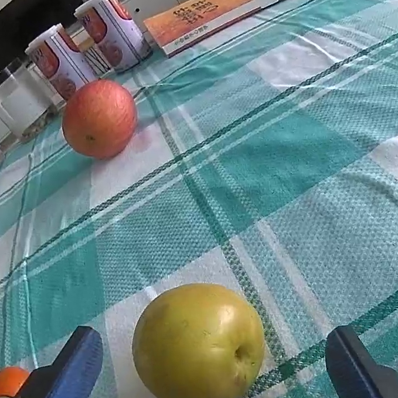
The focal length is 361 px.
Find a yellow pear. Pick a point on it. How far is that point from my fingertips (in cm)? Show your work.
Where the fingertips would meet: pixel (214, 336), depth ≈ 12.9 cm
Yellow pear: pixel (199, 347), depth ≈ 11.1 cm
Forward = object depth − fingertip depth = 11.1 − 12.9 = -1.8 cm
Right of the fingertips ≈ -0.5 cm
Down from the fingertips ≈ -0.1 cm
Straight-line distance = √(forward² + right² + down²) = √((-1.8)² + (-0.5)² + (-0.1)²) = 1.9 cm
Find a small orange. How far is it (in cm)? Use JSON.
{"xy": [6, 383], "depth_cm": 16.2}
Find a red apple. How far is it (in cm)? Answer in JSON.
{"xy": [99, 117], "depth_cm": 26.8}
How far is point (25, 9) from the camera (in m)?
2.03
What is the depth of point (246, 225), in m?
0.19
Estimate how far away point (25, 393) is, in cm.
7.5
